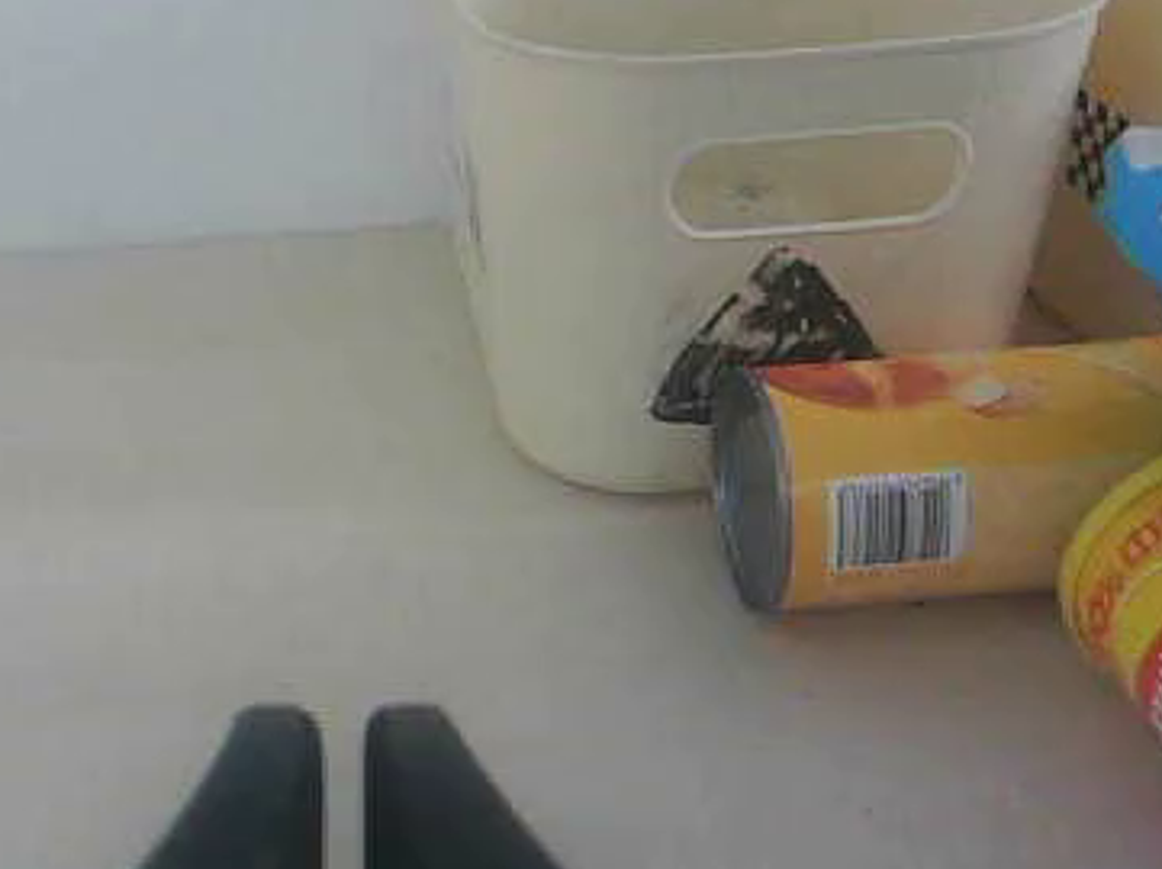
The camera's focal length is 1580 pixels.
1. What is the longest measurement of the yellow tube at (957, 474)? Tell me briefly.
Best guess, 11.4 cm.
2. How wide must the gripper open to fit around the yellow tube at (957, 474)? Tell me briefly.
Something like 6.4 cm.
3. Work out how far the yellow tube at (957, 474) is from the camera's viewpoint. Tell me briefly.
Looks like 40.4 cm.
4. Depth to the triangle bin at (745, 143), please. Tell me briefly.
The depth is 42.3 cm.
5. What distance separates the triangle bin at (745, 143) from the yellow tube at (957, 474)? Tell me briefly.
10.2 cm or so.
